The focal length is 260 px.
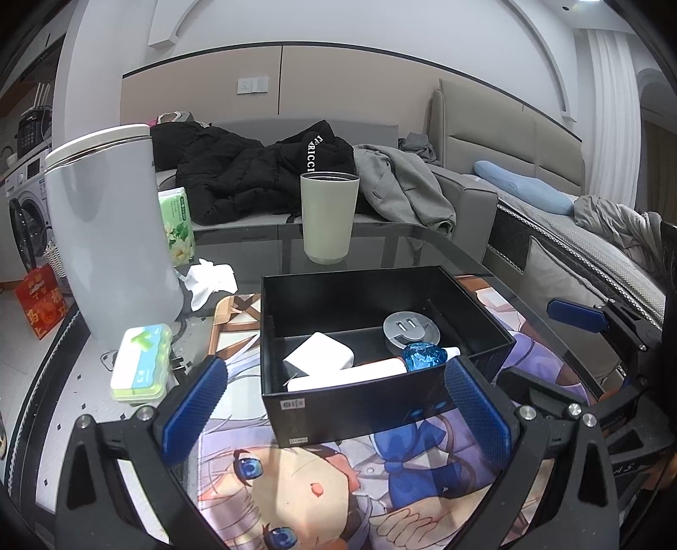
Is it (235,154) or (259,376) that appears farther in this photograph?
(235,154)

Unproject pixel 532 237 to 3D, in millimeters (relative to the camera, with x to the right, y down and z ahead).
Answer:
(633, -139, 655)

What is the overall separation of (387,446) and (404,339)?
103mm

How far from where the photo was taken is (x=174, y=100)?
98.0 cm

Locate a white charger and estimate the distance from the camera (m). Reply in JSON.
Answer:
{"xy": [317, 358], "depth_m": 0.194}

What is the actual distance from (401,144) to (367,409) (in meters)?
1.447

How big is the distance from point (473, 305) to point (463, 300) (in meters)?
0.014

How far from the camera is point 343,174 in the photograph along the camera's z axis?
37.9 centimetres

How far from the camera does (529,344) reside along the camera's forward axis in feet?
0.821

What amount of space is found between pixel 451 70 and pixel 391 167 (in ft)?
3.561

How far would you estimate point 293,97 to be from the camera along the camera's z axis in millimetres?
1132

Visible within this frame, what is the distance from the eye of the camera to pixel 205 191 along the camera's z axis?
712 millimetres

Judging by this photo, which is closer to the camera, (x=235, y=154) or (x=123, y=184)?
(x=123, y=184)

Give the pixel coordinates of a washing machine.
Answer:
[25,211]

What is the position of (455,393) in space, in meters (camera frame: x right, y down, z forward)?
(0.051, 0.048, 0.096)

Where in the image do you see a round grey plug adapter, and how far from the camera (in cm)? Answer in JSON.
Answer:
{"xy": [403, 328], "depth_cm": 24.7}

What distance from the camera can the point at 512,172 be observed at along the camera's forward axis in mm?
1339

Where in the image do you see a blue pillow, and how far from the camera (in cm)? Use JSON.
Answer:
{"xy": [525, 186], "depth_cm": 97.7}

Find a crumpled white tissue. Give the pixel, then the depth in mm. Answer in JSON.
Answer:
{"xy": [210, 281], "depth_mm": 311}

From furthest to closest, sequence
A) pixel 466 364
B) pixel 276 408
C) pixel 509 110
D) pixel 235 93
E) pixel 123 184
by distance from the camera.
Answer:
1. pixel 509 110
2. pixel 235 93
3. pixel 123 184
4. pixel 276 408
5. pixel 466 364

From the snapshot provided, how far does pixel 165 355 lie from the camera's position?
0.177m

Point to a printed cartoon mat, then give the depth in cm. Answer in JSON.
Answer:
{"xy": [295, 478], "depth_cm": 13.6}

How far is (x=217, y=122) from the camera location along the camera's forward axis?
1079mm
